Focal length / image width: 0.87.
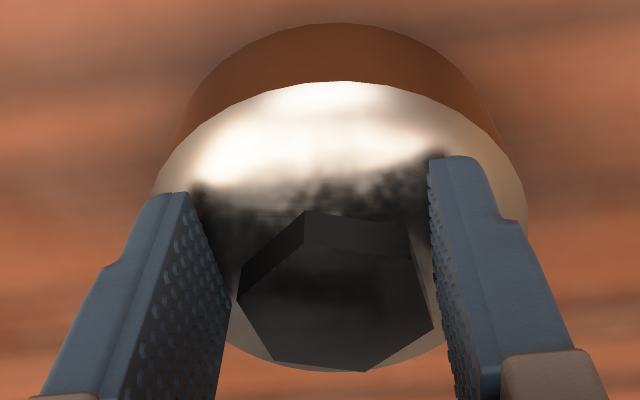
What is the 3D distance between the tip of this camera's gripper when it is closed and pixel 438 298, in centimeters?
3.1

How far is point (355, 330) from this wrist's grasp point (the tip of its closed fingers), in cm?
2.3

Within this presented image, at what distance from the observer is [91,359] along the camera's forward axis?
8.8 cm

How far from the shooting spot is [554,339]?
0.077 meters

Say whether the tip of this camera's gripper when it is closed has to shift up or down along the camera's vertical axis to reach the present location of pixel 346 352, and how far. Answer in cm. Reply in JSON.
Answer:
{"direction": "down", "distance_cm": 2.8}

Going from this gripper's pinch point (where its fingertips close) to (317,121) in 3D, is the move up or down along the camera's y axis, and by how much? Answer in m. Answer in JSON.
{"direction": "up", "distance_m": 0.026}

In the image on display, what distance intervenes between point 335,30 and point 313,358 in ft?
0.271

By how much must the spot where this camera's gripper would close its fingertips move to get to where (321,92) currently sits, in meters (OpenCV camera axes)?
(0.000, -0.032, -0.013)

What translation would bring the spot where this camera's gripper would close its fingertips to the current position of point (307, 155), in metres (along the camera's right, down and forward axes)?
(-0.003, -0.019, -0.012)

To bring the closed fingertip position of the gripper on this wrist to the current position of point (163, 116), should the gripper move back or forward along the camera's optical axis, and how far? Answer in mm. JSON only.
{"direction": "forward", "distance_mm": 32}

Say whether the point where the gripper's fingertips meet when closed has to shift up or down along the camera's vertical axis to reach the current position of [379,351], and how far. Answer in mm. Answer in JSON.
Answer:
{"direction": "down", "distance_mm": 28}

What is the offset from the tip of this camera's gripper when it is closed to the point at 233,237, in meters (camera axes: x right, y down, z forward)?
(-0.021, 0.000, 0.002)

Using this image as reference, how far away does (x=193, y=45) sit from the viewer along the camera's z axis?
149 mm

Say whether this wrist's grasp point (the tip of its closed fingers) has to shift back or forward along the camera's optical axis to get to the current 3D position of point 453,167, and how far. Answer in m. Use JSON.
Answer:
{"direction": "back", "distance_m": 0.020}

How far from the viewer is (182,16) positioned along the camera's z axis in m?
0.144

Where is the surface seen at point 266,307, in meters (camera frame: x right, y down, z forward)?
(-0.012, 0.025, 0.128)

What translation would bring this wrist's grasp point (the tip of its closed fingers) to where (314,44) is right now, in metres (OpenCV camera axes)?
(-0.001, -0.047, 0.004)

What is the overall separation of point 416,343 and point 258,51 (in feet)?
0.296

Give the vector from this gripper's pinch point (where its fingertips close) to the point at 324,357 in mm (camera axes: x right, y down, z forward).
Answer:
(1, 30, 8)

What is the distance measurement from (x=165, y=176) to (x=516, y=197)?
3.30 inches
